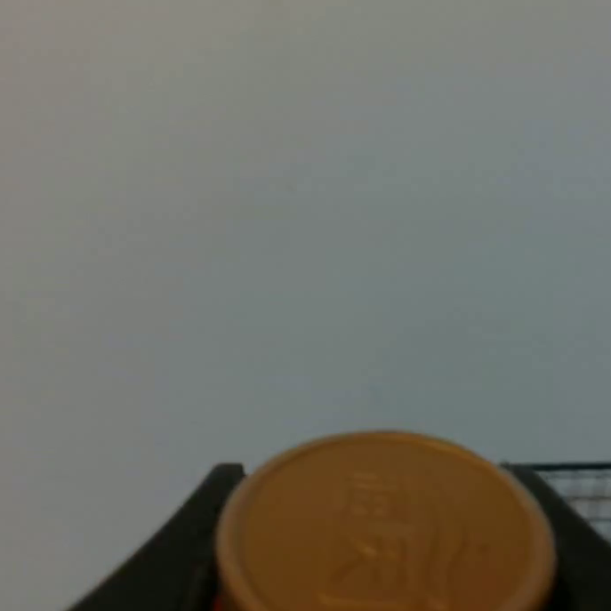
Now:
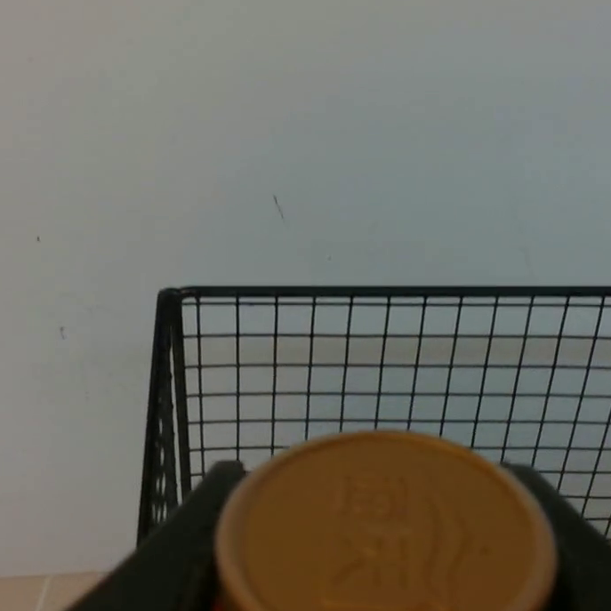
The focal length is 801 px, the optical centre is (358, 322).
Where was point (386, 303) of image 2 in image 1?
hidden
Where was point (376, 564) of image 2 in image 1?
on the gripper
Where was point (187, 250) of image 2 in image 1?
[259, 427]
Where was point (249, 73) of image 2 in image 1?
[311, 302]
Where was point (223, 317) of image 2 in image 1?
hidden
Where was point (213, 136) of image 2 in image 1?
[283, 346]
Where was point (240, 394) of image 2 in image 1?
hidden
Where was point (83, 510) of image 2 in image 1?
out of view
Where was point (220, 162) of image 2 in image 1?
[287, 363]
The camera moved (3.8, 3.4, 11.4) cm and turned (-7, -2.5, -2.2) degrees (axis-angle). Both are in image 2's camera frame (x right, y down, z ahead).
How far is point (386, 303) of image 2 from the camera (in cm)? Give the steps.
Same point in image 1: hidden, so can't triangulate
Estimated depth ≈ 37.4 cm
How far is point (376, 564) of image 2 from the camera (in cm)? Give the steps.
Same point in image 1: it moves with the camera, so can't triangulate
Estimated depth ≈ 7.8 cm
